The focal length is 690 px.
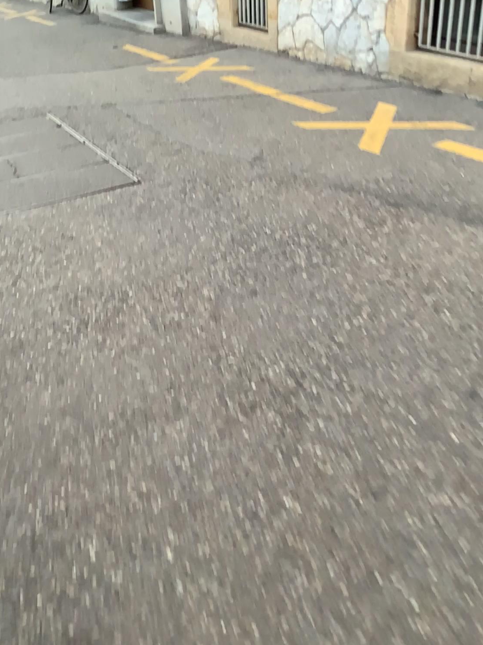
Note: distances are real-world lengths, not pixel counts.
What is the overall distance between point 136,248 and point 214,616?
2003 millimetres

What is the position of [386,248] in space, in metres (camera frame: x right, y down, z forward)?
(0.63, -0.32, 2.99)

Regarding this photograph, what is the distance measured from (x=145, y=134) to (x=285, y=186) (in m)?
1.60

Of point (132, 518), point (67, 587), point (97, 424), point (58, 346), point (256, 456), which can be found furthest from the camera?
point (58, 346)

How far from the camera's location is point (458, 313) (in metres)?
2.49

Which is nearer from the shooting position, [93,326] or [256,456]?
[256,456]

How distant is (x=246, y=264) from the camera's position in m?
2.97

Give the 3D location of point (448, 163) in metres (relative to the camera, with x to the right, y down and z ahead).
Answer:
(1.19, -0.91, 3.90)

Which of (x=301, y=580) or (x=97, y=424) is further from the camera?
(x=97, y=424)

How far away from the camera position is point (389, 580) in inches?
62.0

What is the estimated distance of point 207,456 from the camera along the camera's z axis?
6.46ft

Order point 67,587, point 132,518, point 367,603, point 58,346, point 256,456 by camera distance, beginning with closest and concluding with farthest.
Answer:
point 367,603 < point 67,587 < point 132,518 < point 256,456 < point 58,346

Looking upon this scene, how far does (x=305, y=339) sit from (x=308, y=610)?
3.53 feet

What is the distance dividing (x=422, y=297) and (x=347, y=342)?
415 millimetres

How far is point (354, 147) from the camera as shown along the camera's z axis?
4.28 meters

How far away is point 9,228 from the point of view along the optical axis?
3601 millimetres

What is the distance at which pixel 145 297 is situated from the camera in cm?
279

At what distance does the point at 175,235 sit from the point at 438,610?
221 cm

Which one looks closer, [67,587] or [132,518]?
[67,587]

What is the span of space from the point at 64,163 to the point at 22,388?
2547 mm

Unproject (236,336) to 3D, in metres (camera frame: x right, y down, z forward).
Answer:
(-0.02, 0.05, 2.50)

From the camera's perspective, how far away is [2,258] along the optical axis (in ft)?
10.7

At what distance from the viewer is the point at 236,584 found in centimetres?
160
